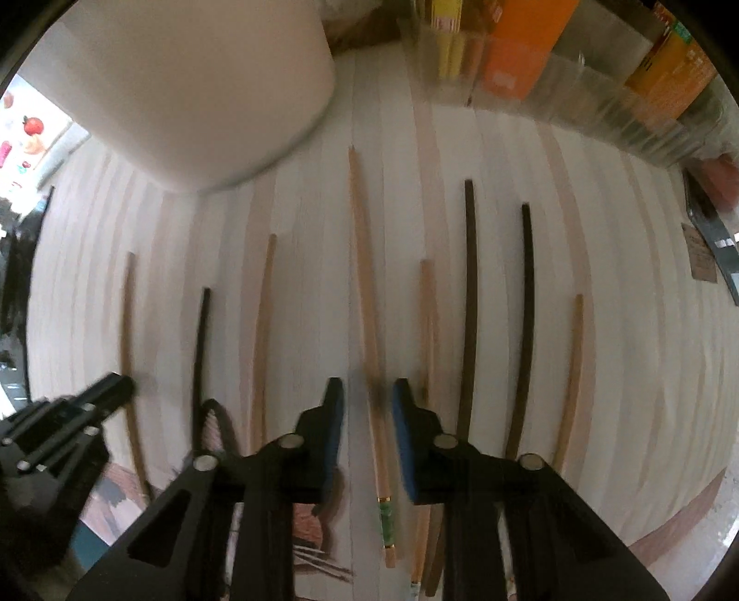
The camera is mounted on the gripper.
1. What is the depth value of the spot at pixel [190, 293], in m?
Somewhere near 0.135m.
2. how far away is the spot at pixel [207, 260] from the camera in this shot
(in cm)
It's roughly 13.6cm from the lens.
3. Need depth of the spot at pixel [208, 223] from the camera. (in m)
Roughly 0.139m.
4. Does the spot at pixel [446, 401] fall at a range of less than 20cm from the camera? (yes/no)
Yes.
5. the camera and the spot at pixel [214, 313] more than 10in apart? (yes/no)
No.
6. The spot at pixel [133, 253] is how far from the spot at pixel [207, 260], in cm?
About 7.6cm.
